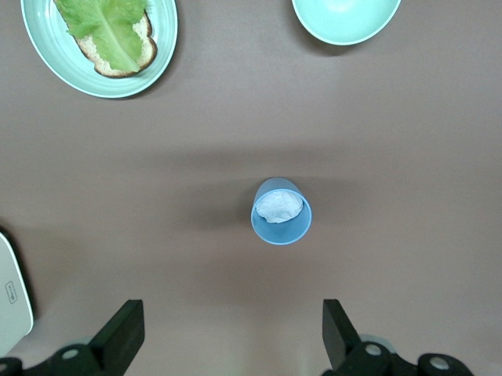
<question>my fingertips and the greyer blue cup: how far apart, in centimeters? Tell me briefly.</question>
<answer>Distance is 29.0 cm.</answer>
